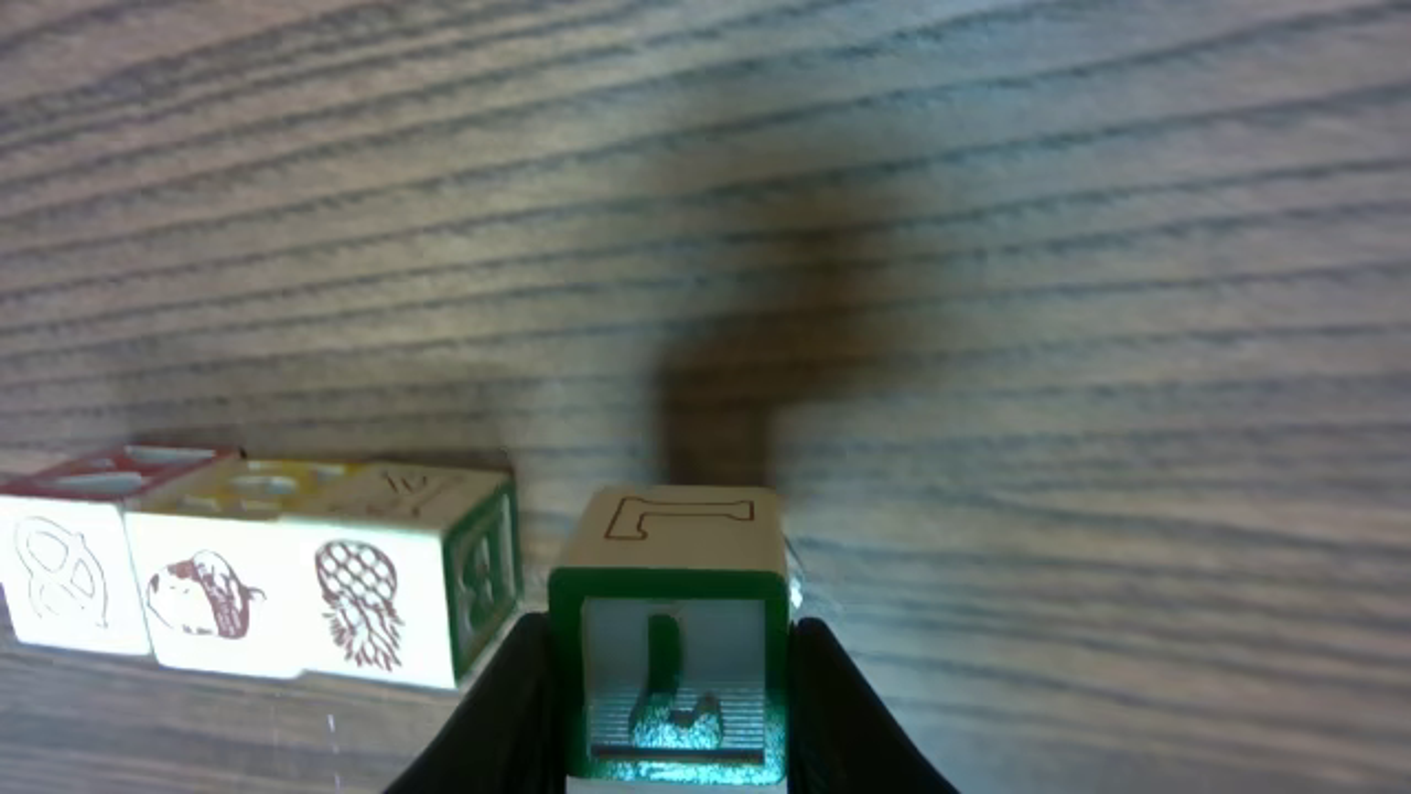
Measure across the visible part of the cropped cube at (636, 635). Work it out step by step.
Actual size ~ 2.6 cm
Endpoints: (554, 635), (785, 635)
Apparent size = 785 - 554 = 231 px
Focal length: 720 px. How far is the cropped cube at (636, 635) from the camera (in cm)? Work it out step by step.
Distance from the camera = focal length * actual size / apparent size = 720 * 2.6 / 231 = 8.1 cm
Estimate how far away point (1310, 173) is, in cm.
10.8
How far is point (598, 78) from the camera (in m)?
0.121
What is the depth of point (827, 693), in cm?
7.2
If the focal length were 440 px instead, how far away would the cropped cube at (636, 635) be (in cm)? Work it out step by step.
Distance from the camera = focal length * actual size / apparent size = 440 * 2.6 / 231 = 5.0 cm
